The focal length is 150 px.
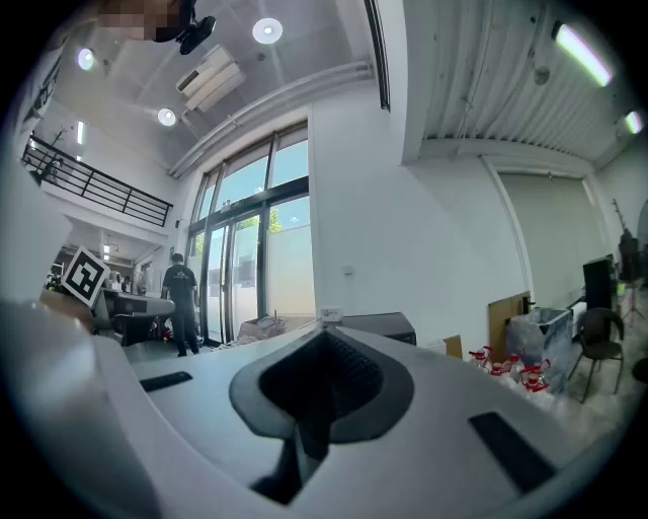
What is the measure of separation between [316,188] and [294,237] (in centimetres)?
80.4

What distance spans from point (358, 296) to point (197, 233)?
438.3 centimetres

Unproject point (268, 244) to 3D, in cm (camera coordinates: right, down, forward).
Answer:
(-95.2, -16.6, 239.4)

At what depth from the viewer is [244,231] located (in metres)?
2.681

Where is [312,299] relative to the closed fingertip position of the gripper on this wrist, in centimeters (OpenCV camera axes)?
(-18.9, 53.7, 185.8)

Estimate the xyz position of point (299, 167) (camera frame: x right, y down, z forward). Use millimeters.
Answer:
(-507, -1581, 2523)

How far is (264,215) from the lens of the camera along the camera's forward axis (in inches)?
97.52

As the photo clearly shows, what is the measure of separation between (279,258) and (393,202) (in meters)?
1.730

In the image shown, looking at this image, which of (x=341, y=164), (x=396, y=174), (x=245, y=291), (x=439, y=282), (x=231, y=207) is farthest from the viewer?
(x=231, y=207)

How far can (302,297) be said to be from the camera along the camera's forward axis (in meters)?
2.019

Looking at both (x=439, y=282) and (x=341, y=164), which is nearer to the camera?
(x=439, y=282)

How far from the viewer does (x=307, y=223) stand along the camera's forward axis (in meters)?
2.239

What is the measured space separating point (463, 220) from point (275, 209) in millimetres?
2660

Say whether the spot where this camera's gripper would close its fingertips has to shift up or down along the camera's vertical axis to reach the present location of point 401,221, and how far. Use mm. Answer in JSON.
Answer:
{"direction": "up", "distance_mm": 396}

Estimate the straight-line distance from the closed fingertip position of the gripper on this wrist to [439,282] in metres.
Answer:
1.564

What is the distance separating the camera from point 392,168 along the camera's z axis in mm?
1587

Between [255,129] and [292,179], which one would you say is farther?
[255,129]

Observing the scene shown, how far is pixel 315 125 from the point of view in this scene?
216.9 centimetres

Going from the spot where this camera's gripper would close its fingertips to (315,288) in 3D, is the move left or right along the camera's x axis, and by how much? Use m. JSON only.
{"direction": "left", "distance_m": 0.119}

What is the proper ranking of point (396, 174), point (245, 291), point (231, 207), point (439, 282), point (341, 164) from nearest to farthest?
point (439, 282) < point (396, 174) < point (341, 164) < point (245, 291) < point (231, 207)

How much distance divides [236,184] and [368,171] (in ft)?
10.251

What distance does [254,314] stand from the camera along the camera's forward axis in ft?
7.407

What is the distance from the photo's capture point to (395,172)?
61.65 inches

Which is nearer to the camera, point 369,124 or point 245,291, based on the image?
point 369,124

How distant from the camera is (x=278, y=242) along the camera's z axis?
233.4 centimetres

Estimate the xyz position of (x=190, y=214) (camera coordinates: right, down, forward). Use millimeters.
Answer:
(-4051, -1206, 3563)

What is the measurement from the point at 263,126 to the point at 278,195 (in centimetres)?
227.3
